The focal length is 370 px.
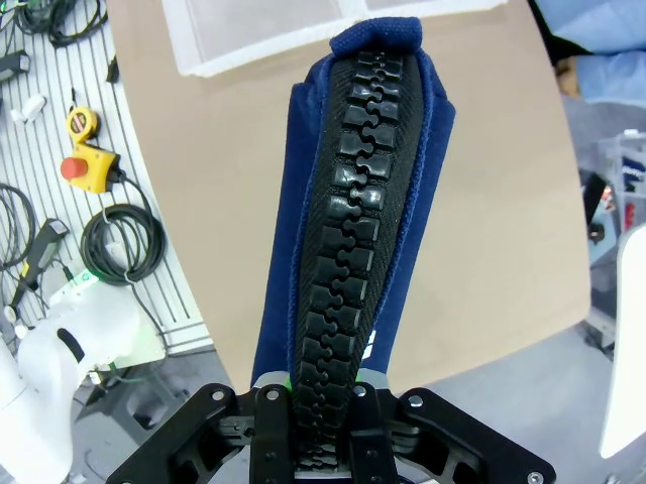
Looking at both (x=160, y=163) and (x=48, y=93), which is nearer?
(x=160, y=163)

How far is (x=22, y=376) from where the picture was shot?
346 mm

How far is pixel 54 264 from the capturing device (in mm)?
604

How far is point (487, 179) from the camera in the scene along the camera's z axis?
454 millimetres

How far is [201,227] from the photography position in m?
0.468

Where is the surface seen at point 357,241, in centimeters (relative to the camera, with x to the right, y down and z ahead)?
(0.8, -0.2, 8.8)

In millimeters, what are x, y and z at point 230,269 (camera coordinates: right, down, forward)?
(-124, 28, 481)

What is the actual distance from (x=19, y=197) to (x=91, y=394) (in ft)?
3.557

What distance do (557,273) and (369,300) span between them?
1.724 feet

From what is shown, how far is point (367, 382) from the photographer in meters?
0.119

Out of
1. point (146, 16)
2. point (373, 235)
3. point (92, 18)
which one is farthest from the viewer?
point (92, 18)

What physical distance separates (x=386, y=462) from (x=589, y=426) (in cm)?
246.5

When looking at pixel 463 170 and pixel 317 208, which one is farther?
pixel 463 170

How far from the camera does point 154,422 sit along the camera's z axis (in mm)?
1548

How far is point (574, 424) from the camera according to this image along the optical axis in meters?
1.616

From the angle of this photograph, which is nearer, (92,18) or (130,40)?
(130,40)

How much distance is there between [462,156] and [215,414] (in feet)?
1.446

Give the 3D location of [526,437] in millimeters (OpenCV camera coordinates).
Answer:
(1122, 1041, 1621)

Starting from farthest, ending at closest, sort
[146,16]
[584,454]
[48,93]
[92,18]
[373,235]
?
1. [584,454]
2. [48,93]
3. [92,18]
4. [146,16]
5. [373,235]

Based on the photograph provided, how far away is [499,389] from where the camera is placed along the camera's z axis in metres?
1.545

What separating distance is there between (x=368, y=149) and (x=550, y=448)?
2395 millimetres

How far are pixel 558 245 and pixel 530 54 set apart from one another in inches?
11.19

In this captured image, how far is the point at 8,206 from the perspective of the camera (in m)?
0.581
